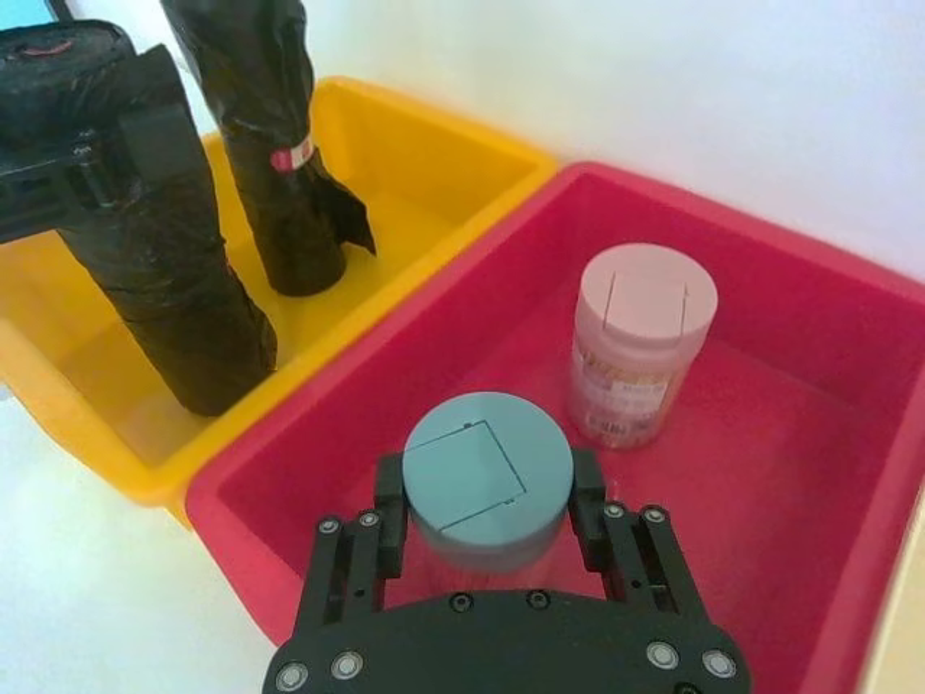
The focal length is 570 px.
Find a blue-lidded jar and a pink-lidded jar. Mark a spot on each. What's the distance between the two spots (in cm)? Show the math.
Blue-lidded jar: at (484, 469), depth ≈ 15.4 cm
Pink-lidded jar: at (636, 340), depth ≈ 19.8 cm
Gap in the image plane ≈ 6.5 cm
Depth gap = 19.8 − 15.4 = 4.4 cm
Straight-line distance = √(gap in the image plane² + depth gap²) = √(6.5² + 4.4²) = 7.8 cm
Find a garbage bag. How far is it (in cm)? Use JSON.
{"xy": [181, 304], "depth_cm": 21.4}
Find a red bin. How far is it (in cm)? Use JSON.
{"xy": [262, 456], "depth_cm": 18.6}
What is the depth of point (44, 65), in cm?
15.2
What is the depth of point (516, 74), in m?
0.30
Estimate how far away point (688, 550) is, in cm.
22.9
